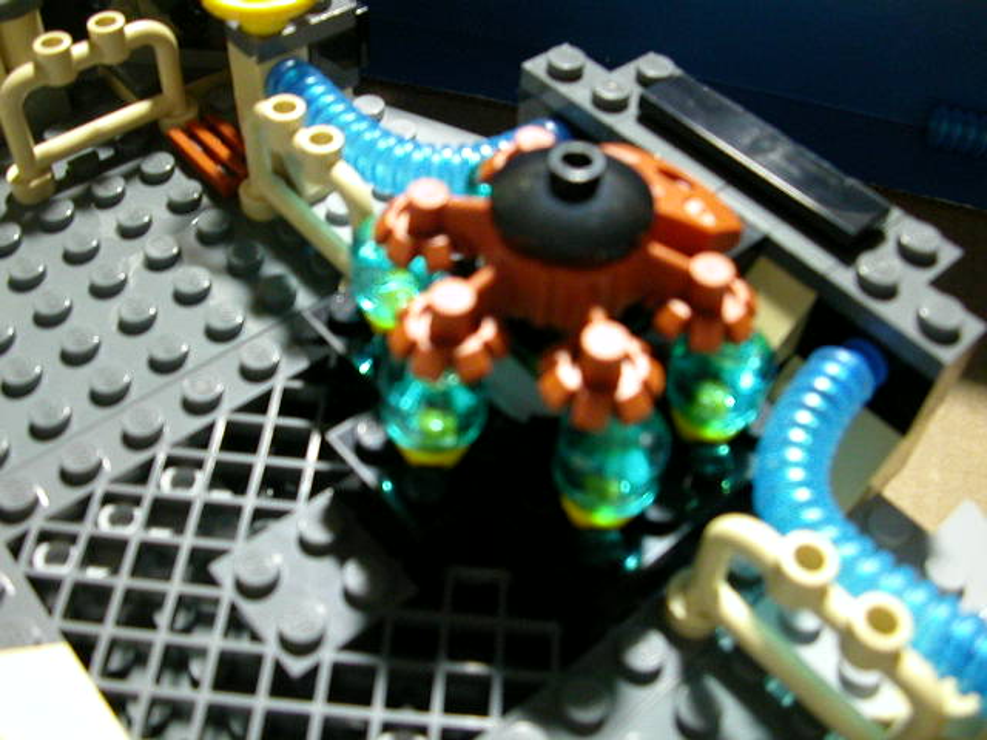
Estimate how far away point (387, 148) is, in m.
0.128
